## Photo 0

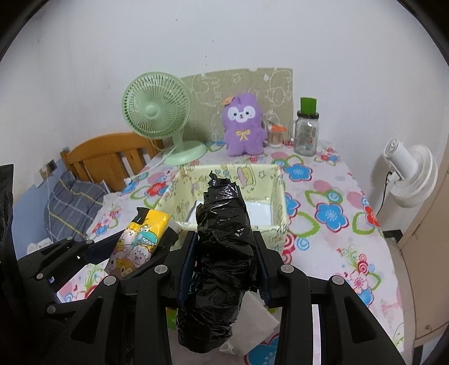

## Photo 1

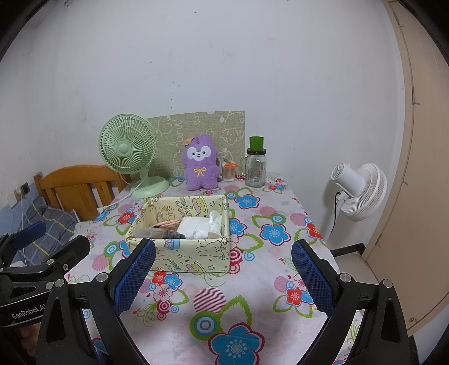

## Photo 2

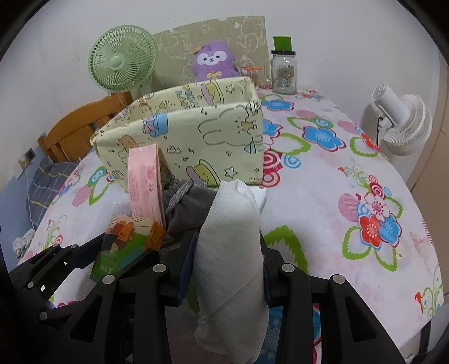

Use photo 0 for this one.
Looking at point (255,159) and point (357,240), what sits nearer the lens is point (357,240).
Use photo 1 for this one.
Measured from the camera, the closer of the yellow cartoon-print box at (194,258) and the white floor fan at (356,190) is the yellow cartoon-print box.
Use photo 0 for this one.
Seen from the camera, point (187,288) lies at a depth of 7.6 centimetres.
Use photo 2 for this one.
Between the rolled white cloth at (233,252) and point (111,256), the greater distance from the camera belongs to point (111,256).
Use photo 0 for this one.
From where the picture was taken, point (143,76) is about 35.6 centimetres away.
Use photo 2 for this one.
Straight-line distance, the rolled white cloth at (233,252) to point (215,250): 0.9 centimetres.
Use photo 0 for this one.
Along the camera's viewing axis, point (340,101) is 47.0 centimetres out.
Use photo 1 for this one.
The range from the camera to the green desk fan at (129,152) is 48.9 centimetres.
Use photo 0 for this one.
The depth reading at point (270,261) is 8.3 centimetres.
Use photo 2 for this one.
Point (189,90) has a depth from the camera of 24.6 centimetres.
